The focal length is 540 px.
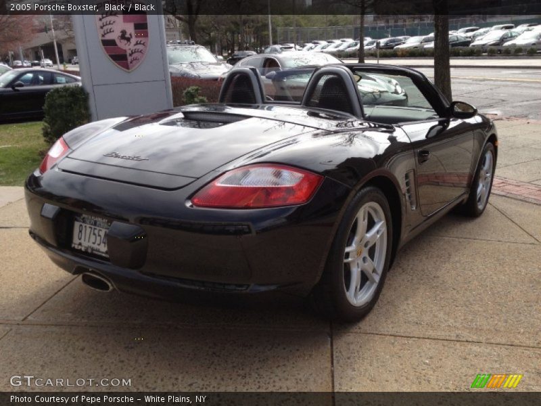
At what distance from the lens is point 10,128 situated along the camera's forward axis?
36.9ft

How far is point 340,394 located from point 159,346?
0.92m

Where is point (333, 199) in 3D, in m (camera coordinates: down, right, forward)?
(-0.01, 0.29, 2.50)

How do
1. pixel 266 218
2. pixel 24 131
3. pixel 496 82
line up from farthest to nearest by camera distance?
pixel 496 82 → pixel 24 131 → pixel 266 218

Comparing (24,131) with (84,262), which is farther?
(24,131)

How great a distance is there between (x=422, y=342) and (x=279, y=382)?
2.61 feet

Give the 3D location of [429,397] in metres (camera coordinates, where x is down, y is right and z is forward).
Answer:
(0.82, 0.67, 2.29)

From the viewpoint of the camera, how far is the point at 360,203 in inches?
106

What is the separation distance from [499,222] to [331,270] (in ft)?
8.97

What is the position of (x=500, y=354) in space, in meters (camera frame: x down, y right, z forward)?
(0.73, 1.11, 2.63)

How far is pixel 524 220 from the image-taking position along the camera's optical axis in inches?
186

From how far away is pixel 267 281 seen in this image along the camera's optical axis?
2.39 m

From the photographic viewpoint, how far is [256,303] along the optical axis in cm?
240

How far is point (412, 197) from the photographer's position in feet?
10.9

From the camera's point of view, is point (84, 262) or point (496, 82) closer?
point (84, 262)

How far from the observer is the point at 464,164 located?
4152mm

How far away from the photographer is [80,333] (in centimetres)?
281

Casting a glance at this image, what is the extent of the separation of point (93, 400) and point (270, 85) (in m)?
3.05

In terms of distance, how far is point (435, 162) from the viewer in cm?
363

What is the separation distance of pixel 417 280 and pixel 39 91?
11594 mm

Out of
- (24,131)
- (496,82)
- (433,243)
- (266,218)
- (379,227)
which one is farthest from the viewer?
(496,82)

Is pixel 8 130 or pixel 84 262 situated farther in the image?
pixel 8 130

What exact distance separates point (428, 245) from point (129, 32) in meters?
6.10
